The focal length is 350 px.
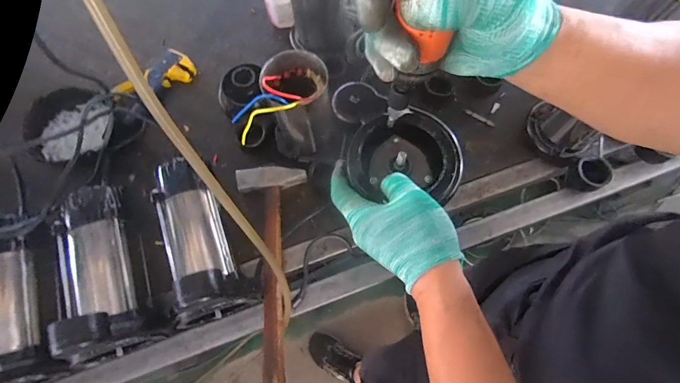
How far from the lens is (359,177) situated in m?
0.357

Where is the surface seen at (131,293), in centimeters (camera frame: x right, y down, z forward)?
(-28.4, 13.9, 48.0)

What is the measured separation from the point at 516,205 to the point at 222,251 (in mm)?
468

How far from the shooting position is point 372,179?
1.224 feet

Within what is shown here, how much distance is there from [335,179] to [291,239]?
0.236 metres

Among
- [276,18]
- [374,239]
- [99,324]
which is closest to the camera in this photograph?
[374,239]

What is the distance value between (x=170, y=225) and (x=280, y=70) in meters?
0.277

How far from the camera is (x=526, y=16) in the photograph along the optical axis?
19.0 centimetres

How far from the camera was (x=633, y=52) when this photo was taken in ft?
0.834

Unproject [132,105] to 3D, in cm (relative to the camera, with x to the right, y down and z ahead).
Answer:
(-32.2, -13.3, 54.7)

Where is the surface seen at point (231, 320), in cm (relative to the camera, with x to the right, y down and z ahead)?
(-16.4, 19.4, 53.2)

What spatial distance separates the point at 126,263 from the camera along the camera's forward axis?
0.496m

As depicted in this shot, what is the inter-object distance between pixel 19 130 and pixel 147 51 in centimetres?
25.4

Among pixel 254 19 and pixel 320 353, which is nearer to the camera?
pixel 254 19

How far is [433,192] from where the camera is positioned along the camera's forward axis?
349 millimetres

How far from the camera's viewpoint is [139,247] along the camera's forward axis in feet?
1.833

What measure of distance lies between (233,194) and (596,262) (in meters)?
0.512

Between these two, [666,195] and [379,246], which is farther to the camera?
[666,195]

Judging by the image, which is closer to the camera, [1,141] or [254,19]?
[1,141]

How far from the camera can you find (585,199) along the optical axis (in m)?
0.578

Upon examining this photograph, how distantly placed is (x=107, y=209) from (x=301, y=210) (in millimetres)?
277

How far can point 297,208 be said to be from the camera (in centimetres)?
58.9

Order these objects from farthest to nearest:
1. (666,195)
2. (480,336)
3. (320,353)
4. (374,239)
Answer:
(320,353)
(666,195)
(374,239)
(480,336)
